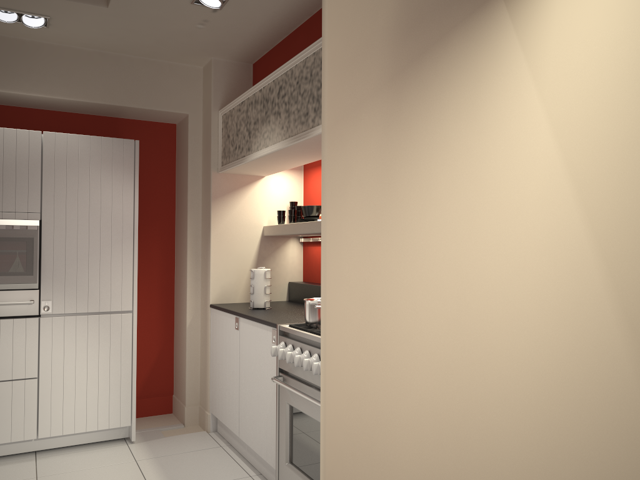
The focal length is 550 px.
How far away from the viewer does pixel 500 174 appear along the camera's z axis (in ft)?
0.72

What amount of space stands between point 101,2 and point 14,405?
2737 mm

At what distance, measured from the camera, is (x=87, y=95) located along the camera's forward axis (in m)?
4.29

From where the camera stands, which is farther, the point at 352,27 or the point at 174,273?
the point at 174,273

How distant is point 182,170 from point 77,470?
2.46 meters

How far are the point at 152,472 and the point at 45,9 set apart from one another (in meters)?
3.09

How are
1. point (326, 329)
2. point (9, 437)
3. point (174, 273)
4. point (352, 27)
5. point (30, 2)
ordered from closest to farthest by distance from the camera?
point (352, 27), point (326, 329), point (30, 2), point (9, 437), point (174, 273)

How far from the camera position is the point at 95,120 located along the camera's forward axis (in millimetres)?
4719

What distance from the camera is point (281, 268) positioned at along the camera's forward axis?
4735 mm

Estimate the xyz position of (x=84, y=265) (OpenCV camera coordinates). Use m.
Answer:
(-1.69, 0.21, 3.98)

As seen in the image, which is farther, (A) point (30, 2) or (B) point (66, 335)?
(B) point (66, 335)

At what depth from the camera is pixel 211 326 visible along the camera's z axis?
14.5 feet

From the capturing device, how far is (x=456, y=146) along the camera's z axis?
0.80 ft

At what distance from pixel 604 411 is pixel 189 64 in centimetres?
487

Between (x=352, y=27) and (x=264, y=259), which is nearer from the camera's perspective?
(x=352, y=27)

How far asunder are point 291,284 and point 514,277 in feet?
14.8

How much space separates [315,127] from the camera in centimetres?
300

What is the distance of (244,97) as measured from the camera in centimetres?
400

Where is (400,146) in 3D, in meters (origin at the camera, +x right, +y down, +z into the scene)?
(0.04, -0.05, 0.28)

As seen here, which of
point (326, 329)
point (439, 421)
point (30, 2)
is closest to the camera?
point (439, 421)

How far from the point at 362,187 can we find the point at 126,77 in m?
4.58

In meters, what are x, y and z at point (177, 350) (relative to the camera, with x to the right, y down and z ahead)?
(-1.26, 1.00, 4.89)

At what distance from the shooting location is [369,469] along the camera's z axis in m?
0.30
